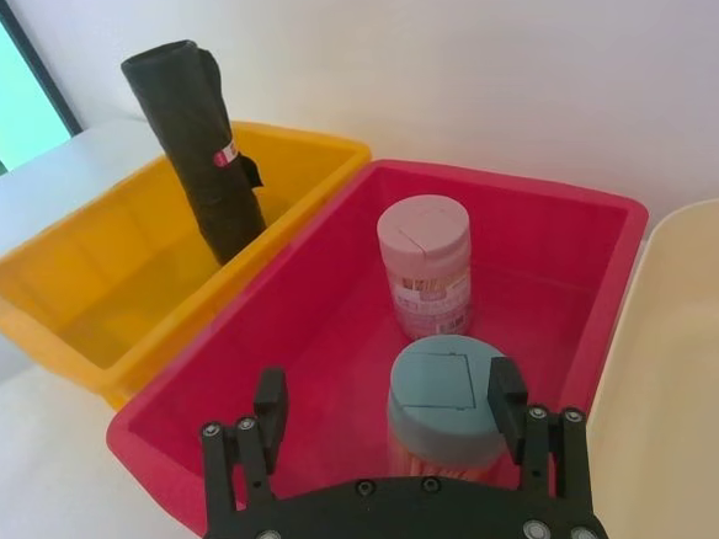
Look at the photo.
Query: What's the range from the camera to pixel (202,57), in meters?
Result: 0.305 meters
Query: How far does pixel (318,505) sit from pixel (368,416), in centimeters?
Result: 16.7 centimeters
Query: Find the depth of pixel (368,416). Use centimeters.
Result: 27.1 centimeters
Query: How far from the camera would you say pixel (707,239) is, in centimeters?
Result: 25.2 centimeters
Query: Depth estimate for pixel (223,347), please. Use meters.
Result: 0.251 meters
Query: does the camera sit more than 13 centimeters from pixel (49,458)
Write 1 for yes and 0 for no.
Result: 1
